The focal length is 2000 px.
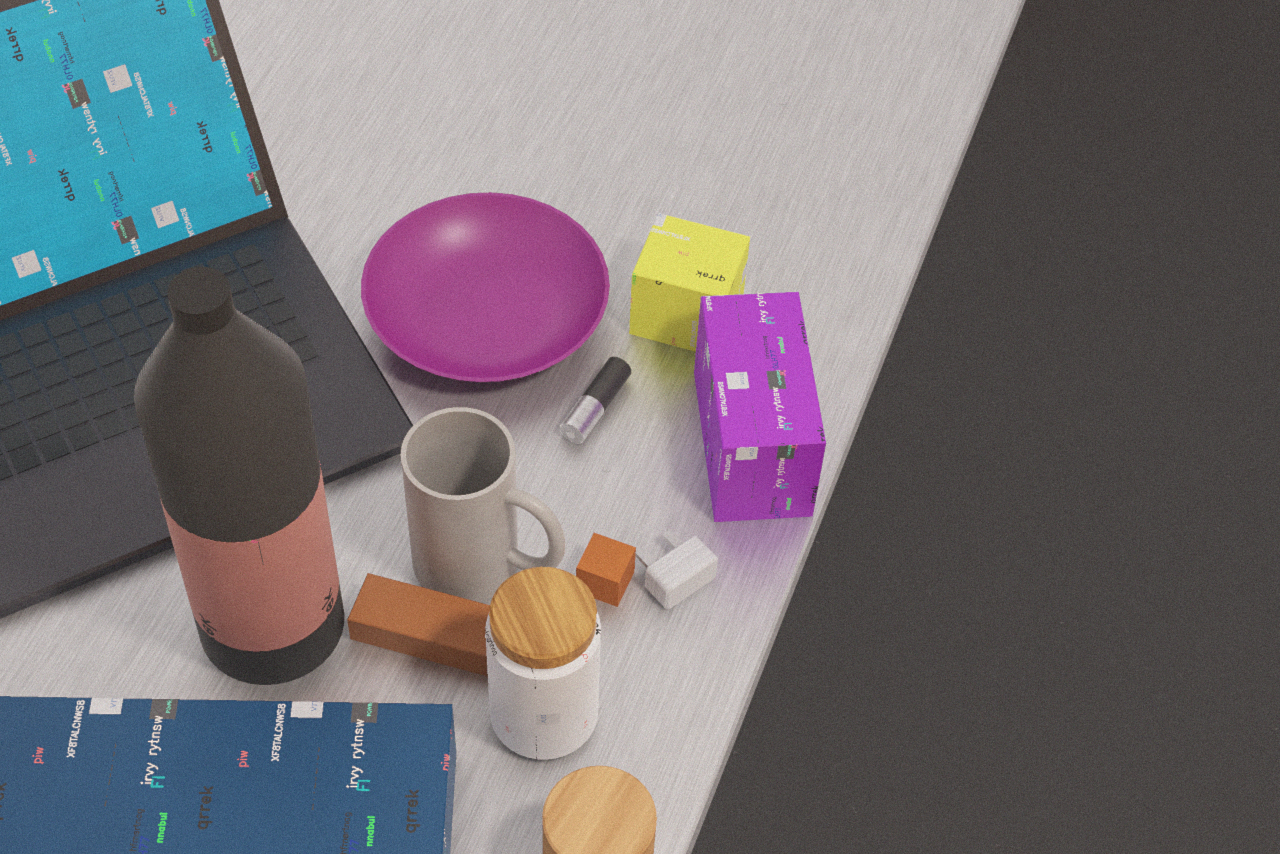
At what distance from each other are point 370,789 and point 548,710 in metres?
0.107

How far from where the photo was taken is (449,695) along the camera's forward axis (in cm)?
119.5

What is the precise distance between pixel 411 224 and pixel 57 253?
237 mm

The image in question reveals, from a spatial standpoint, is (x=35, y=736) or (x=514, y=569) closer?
(x=35, y=736)

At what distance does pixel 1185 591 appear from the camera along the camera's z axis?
2.119 metres

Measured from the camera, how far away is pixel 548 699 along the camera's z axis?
1.108 m

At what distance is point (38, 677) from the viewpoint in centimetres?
119.3

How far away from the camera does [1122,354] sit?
230.9 cm

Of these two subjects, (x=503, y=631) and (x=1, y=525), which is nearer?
(x=503, y=631)

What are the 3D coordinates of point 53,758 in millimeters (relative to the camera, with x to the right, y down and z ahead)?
(-321, 181, 1095)

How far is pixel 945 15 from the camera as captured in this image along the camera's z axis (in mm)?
1567

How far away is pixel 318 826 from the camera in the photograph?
1076mm

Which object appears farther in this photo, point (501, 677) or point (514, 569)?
point (514, 569)

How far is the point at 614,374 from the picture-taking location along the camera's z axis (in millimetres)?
1322

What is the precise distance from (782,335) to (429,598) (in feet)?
0.906

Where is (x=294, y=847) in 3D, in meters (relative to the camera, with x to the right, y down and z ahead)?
(-0.184, 0.224, 1.069)

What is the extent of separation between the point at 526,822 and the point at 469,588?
6.00 inches
